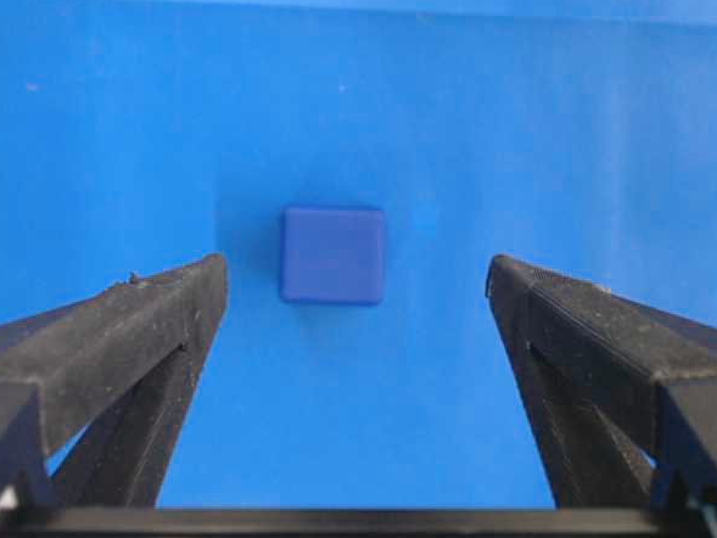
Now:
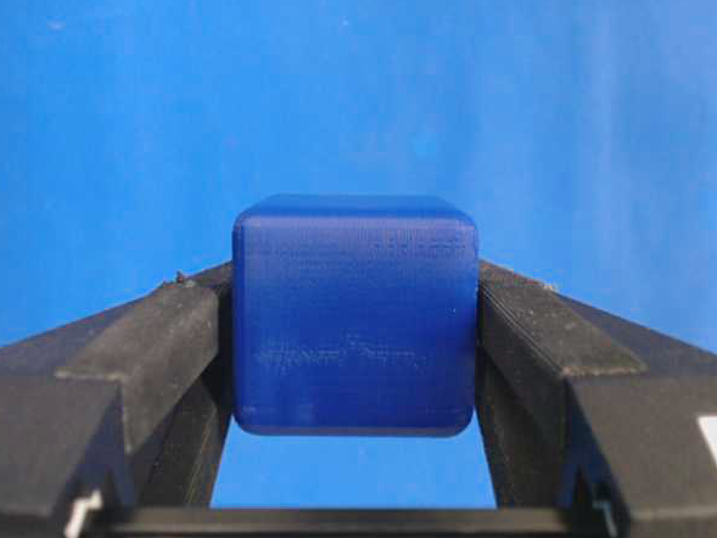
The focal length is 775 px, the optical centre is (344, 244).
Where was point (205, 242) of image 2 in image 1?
hidden
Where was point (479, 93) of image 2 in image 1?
[484, 165]
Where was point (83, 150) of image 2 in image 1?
[65, 222]
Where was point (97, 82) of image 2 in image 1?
[82, 150]
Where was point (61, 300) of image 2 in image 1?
hidden
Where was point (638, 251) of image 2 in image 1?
hidden
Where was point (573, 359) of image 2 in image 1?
on the gripper
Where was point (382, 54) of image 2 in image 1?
[383, 124]
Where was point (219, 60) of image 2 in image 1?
[211, 129]
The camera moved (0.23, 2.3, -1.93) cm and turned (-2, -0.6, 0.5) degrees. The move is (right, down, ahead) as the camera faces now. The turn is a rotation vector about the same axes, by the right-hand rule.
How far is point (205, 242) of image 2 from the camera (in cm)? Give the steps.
Match in image 1: hidden, so can't triangulate
Estimated depth ≈ 36.2 cm
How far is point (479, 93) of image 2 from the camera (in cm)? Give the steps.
Match in image 1: (484, 165)
Lens distortion: small
Without the rotation = (484, 165) rotated by (2, 0.6, -0.5) degrees = (492, 136)
Parallax in y = 136 - 93 = 43 px
Pixels from centre = 136 - 244 = -108 px
Depth = (focal length × move down - pixels from centre × move ahead) / parallax = (775 × 2.3 - (-108) × (-1.93)) / 43 = (1782.5 - 208.44) / 43 = 1574.06 / 43 = 36.6 cm
